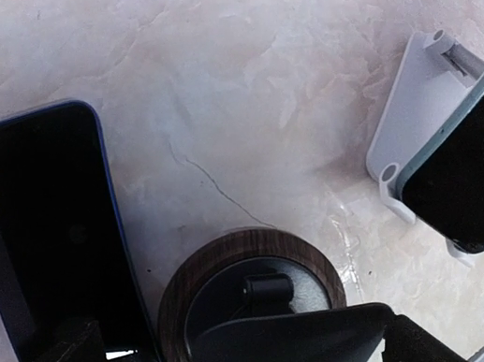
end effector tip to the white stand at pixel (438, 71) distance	19.4 cm
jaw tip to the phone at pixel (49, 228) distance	9.3 cm
